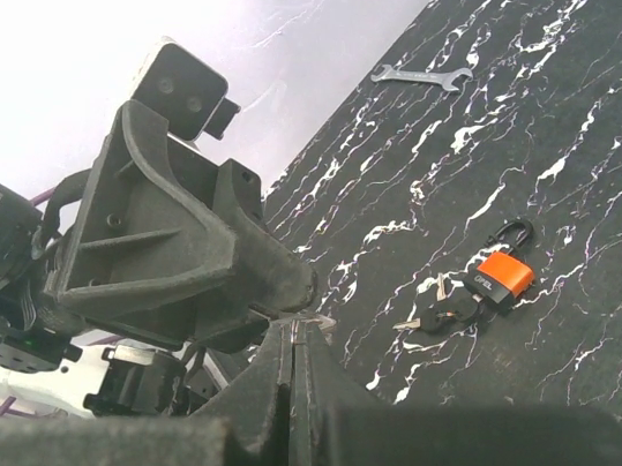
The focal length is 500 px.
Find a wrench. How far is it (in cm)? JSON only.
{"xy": [447, 79], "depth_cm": 63.9}
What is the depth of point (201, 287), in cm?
16.4
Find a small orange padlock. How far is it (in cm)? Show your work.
Position in the image: (501, 278)
Opposite edges: (494, 252), (534, 280)
Size in the image = sqrt((534 - 494)^2 + (280 - 252)^2) = 49 px
True size ≈ 4.0 cm
Depth = focal length * true size / size in the image = 500 * 4.0 / 49 = 40.8 cm
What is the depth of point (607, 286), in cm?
38.3
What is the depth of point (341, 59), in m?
0.799
